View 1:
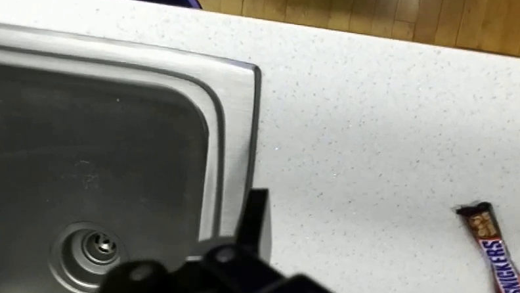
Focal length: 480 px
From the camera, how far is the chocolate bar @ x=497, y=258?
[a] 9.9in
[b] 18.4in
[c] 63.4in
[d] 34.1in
b
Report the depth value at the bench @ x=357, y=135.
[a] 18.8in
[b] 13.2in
a
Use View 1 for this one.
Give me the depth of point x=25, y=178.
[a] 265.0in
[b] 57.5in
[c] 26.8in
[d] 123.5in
c
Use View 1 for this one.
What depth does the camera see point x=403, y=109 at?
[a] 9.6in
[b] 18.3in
b
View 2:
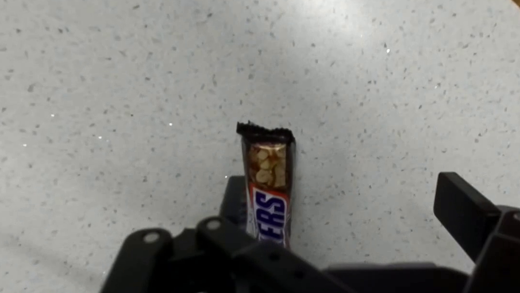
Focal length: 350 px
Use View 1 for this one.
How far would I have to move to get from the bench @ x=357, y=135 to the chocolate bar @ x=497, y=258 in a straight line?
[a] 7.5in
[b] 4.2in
a
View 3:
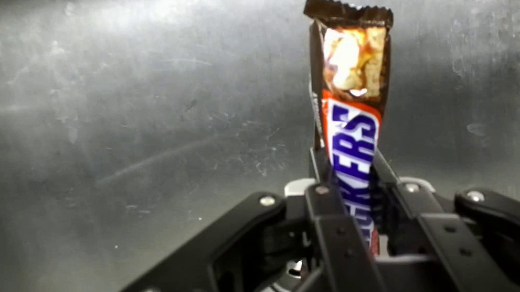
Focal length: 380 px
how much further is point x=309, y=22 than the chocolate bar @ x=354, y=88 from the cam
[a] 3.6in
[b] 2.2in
a
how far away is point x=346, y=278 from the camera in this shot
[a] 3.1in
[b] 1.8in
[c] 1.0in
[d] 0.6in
a
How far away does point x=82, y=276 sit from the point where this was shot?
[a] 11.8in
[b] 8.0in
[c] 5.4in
a
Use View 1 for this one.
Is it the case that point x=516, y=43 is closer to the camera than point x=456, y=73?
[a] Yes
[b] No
b
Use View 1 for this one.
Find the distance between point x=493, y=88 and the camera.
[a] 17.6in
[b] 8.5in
a
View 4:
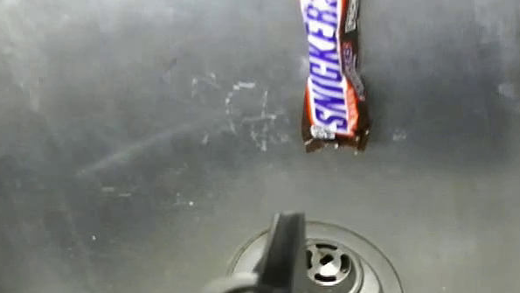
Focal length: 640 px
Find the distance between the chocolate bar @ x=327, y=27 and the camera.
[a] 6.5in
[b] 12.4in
b
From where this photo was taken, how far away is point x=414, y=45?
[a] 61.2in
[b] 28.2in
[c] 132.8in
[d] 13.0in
d
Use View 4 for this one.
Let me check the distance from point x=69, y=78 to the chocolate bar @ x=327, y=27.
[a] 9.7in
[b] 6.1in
b
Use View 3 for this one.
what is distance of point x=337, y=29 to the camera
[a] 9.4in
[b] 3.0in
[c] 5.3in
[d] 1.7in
c
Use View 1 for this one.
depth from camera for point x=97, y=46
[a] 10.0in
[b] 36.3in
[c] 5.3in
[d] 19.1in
d
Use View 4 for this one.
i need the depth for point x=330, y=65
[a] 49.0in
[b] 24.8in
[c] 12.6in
c
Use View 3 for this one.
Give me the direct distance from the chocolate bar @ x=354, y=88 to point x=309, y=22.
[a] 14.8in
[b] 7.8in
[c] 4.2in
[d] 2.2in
c
